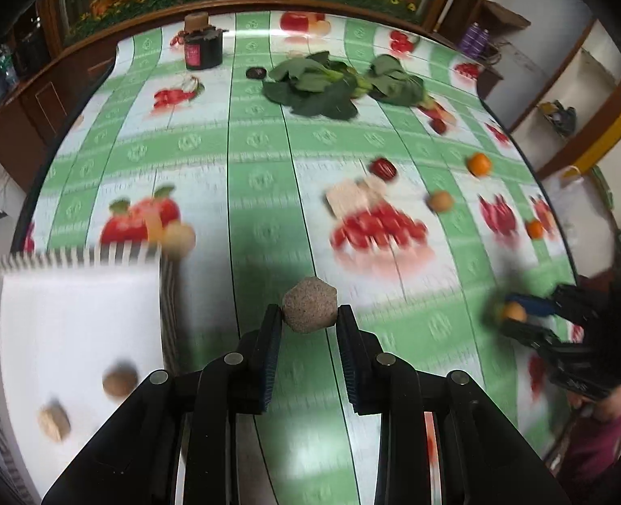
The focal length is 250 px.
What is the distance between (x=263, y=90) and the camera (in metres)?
0.26

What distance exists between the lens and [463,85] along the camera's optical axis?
15.93 inches

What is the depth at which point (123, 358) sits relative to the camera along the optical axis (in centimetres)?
12.3

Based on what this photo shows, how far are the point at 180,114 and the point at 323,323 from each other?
264mm

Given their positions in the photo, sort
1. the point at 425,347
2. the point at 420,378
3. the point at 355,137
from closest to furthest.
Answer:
the point at 420,378
the point at 425,347
the point at 355,137

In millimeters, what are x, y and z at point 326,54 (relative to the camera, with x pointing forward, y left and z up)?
(267, -23, 277)

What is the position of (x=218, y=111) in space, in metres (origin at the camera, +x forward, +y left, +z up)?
(0.230, 0.101, 0.156)

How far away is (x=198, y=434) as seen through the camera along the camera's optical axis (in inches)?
1.78

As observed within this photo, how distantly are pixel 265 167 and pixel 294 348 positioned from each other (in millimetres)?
151

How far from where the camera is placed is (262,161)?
210mm

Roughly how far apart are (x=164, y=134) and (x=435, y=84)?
1.641ft

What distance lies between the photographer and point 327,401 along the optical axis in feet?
0.48

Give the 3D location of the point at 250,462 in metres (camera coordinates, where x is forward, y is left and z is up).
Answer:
(0.118, 0.039, -0.138)

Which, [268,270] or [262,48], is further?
[262,48]

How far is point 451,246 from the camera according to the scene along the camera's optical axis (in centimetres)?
21.6

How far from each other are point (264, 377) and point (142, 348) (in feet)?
0.38

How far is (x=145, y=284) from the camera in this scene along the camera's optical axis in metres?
0.15

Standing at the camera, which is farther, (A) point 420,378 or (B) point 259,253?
(B) point 259,253

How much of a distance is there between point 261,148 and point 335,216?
3.78 inches

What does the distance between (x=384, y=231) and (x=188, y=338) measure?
0.568 feet

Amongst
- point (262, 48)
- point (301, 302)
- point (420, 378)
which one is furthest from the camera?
point (262, 48)

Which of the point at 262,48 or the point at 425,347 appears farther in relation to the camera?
the point at 262,48

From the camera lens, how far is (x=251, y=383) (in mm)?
72
